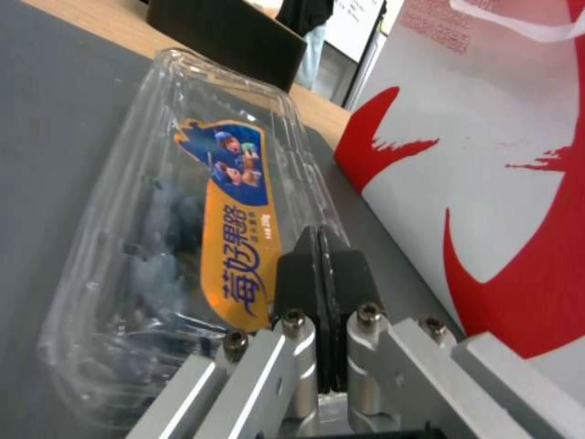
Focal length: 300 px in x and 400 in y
From the camera's viewpoint, is the spot at pixel (219,369) closer in than the spot at pixel (363,183)? (Y/N)
Answer:
Y.
Tell which is farther away: the spot at pixel (401,111) or the spot at pixel (529,114).
Answer:
spot at pixel (401,111)
Kindly provide the distance between the spot at pixel (529,114) and the spot at pixel (359,26). (in m) Round it. Just the number.
Answer:
3.03
How much is the distance from the spot at pixel (219,369) to the spot at pixel (48,313) (m)? Round it. Just the number.
Answer:
0.07
Given the spot at pixel (415,88) and the spot at pixel (48,313), return the one closer to the camera.
Answer:
spot at pixel (48,313)
I want to know how far the spot at pixel (359,26) is from the camera. (in m) Round it. Just the number.
Answer:
2.86
What's the 3D distance the spot at pixel (401,111) to the spot at pixel (415,88) (m)? Round it. Just the number.
Answer:
0.02
